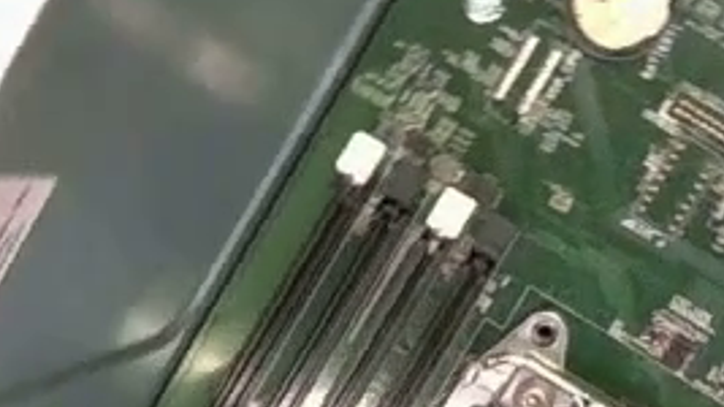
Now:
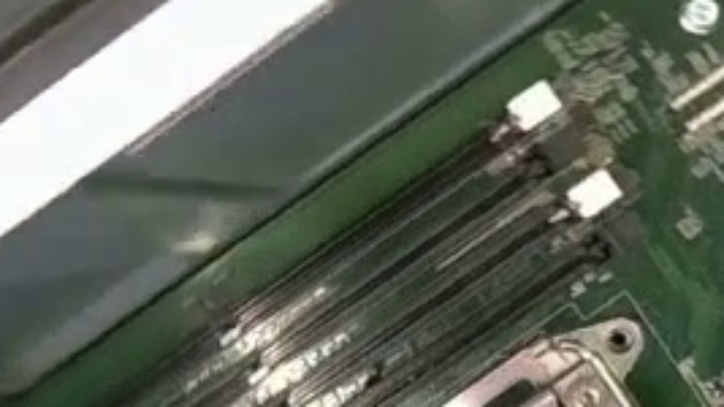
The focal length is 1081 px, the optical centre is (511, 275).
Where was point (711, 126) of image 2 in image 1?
[541, 100]
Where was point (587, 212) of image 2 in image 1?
[452, 233]
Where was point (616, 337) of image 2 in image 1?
[541, 331]
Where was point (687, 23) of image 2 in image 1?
[476, 15]
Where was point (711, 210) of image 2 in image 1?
[575, 176]
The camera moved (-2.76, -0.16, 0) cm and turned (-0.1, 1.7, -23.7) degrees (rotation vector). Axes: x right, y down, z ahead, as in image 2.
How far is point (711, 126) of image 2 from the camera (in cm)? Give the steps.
Same point in image 1: (541, 100)
Lens distortion: small
Corrected for the turn = (541, 100) rotated by (0.1, -1.7, 23.7) degrees = (578, 119)
Shift in x = 578 - 711 = -133 px
Pixels from centre = 578 - 511 = 67 px
Depth = (focal length * move right - pixels from centre * move ahead) / shift = (1081 * (-2.76) - 67 * 0) / (-133) = (-2983.56 - 0) / (-133) = -2983.56 / (-133) = 22.4 cm
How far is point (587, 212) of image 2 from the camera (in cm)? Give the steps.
Same point in image 1: (452, 233)
Lens distortion: small
Corrected for the turn = (452, 233) rotated by (0.1, -1.7, 23.7) degrees = (443, 204)
Shift in x = 443 - 587 = -144 px
Pixels from centre = 443 - 511 = -68 px
Depth = (focal length * move right - pixels from centre * move ahead) / shift = (1081 * (-2.76) - (-68) * 0) / (-144) = (-2983.56 - 0) / (-144) = -2983.56 / (-144) = 20.7 cm
